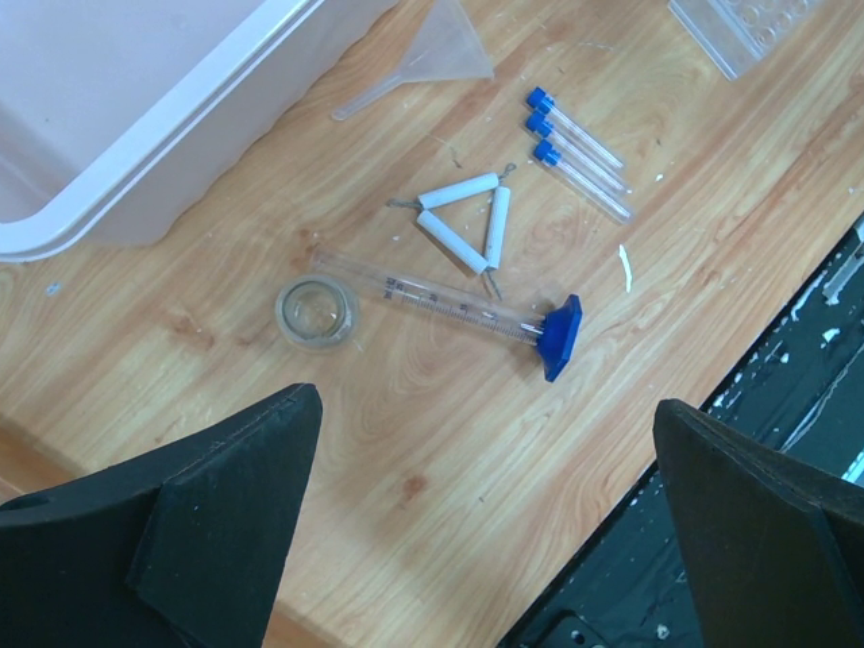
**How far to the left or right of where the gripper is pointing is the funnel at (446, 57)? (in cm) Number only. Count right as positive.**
-3.2

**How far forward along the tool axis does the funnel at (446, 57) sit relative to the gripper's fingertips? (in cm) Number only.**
30.1

